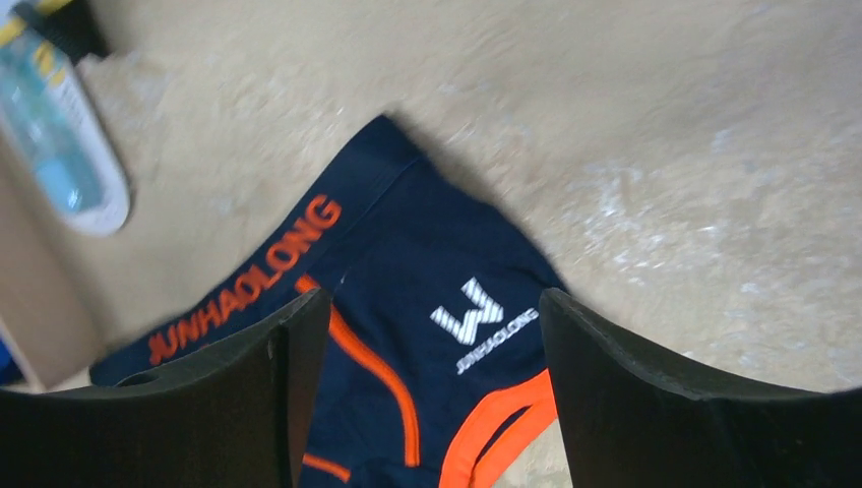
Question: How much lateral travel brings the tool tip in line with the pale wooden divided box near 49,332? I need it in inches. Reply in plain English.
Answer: To be in line with the pale wooden divided box near 49,332, the fingertips should slide 10.5 in left.

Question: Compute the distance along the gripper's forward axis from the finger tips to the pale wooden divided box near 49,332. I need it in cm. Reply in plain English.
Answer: The pale wooden divided box near 49,332 lies ahead of the gripper tips, along the gripper axis, by 6.2 cm.

